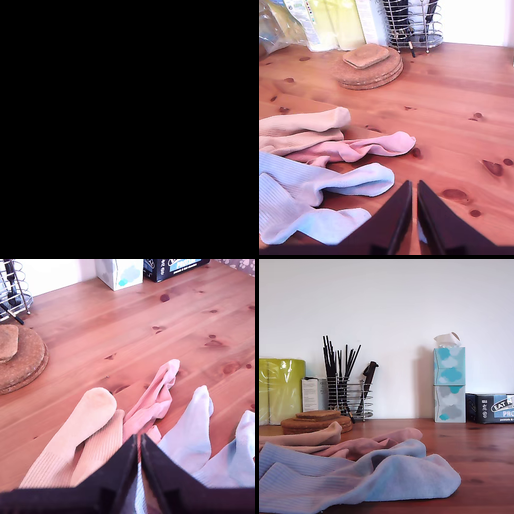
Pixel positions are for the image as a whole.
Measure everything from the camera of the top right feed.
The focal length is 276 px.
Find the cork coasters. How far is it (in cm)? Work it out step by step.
Pixel: (368, 68)
Opposite edges: (337, 81), (399, 54)
Apparent span = sqrt((399 - 337)^2 + (81 - 54)^2) = 68 px
Actual span: about 17.2 cm
Distance = focal length * actual span / apparent span = 276 * 17.2 / 68 = 69.8 cm
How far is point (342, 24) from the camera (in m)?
0.817
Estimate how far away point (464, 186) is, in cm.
41.1
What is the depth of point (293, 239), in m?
0.381
